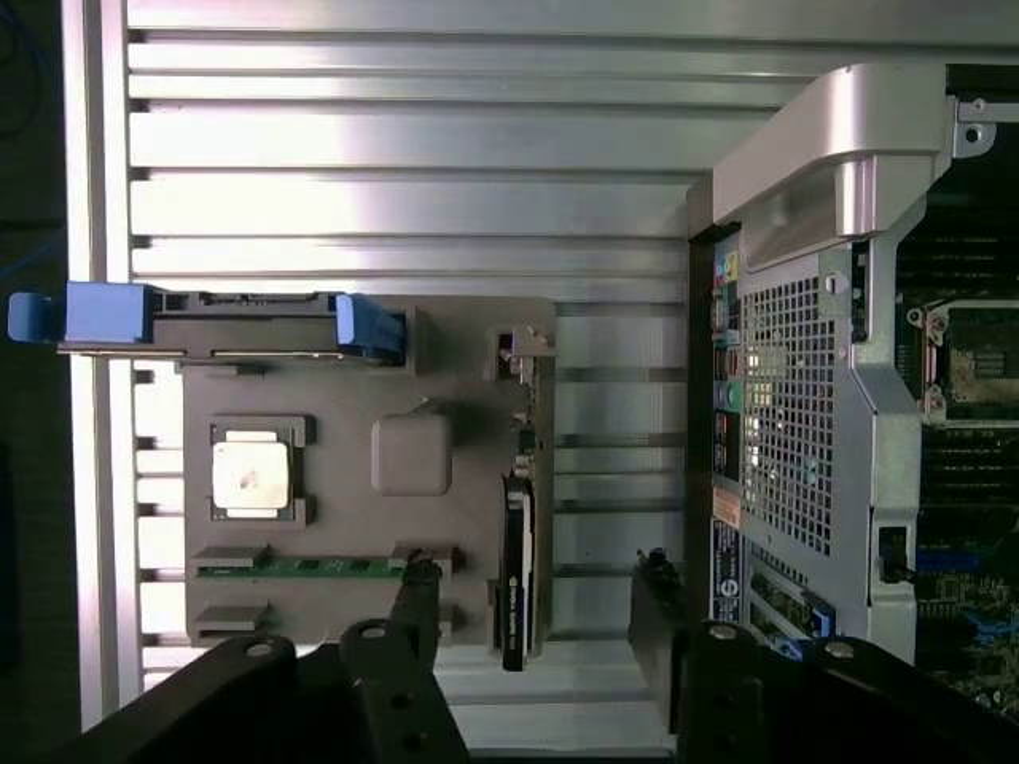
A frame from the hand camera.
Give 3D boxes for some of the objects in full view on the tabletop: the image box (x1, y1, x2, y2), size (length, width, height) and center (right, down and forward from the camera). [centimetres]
1. silver computer case: [691, 64, 974, 661], [24.5, 4.9, 16.6], [13.3, 1.4, 29.6] cm

